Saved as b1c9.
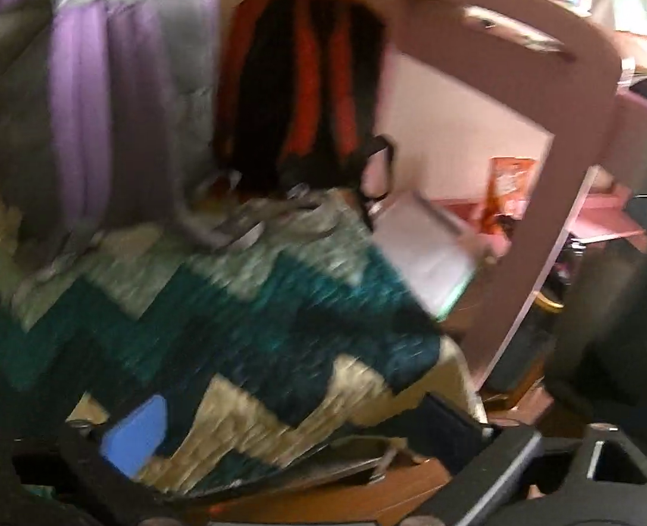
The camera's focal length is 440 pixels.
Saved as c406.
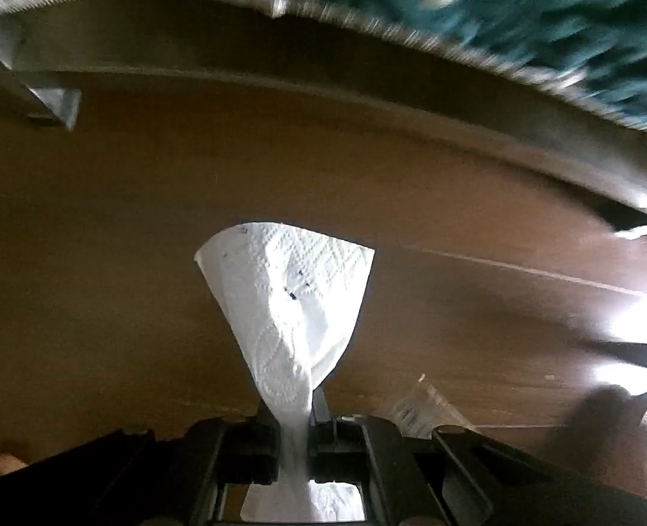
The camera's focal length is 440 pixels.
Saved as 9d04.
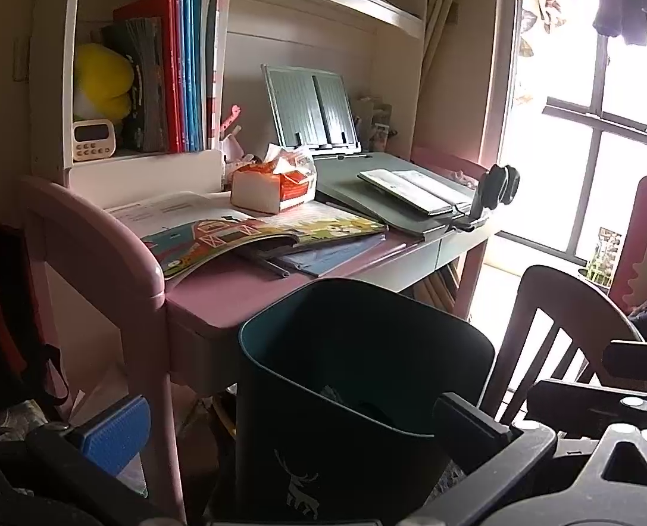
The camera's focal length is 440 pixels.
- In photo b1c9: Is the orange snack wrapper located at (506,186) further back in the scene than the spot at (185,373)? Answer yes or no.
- Yes
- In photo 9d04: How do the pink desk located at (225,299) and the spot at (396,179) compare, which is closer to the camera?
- The pink desk located at (225,299)
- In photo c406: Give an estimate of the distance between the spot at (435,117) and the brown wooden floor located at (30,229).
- 11.9 in
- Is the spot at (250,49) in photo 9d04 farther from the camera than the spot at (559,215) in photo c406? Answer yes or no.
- Yes
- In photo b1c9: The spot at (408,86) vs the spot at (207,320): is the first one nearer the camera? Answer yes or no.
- No
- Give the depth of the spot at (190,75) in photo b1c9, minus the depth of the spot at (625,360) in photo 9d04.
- 13.1 in
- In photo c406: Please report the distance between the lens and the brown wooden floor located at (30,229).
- 11.4 in
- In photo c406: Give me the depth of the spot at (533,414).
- 14.5 in
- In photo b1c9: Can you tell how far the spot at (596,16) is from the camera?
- 30.3 in
